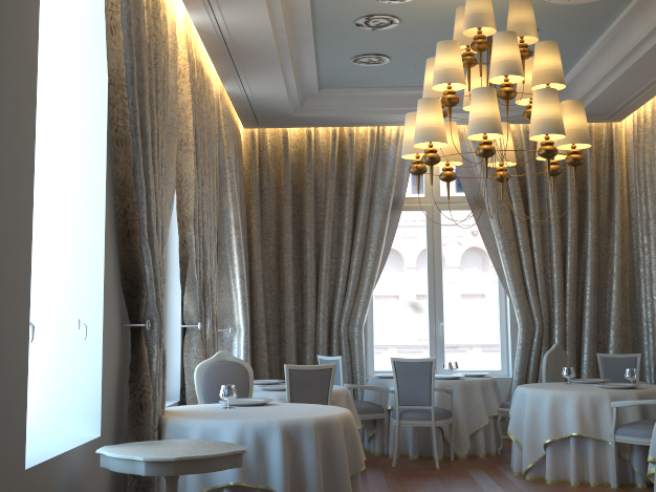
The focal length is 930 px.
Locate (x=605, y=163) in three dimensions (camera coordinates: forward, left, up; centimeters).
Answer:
(1239, -366, 110)

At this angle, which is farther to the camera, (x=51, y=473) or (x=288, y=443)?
(x=288, y=443)

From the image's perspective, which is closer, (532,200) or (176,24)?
(176,24)

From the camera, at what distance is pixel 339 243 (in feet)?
40.2

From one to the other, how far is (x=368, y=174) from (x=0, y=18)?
8459mm

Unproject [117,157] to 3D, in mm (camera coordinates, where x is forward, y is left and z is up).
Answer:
(5926, 1354, 567)

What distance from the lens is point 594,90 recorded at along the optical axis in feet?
35.5

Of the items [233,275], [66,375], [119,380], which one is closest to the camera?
[66,375]

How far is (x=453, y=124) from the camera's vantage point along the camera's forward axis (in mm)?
7805

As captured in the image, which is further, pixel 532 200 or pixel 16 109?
pixel 532 200

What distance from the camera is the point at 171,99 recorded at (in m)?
7.50

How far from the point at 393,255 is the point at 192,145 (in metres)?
11.3

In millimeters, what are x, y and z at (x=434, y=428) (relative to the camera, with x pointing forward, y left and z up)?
(9608, -1079, -1853)

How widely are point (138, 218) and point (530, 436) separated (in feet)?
15.3

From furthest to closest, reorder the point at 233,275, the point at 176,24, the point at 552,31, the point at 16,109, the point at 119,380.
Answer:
the point at 233,275
the point at 552,31
the point at 176,24
the point at 119,380
the point at 16,109

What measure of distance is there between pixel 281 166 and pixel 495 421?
13.9 feet

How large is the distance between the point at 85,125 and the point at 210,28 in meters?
2.64

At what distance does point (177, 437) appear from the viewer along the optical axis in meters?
6.09

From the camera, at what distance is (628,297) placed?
12.3 metres

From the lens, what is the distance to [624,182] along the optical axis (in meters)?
12.4

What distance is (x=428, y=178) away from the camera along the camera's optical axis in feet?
41.6

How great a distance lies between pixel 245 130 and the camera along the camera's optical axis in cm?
1250

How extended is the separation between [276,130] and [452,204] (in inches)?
102
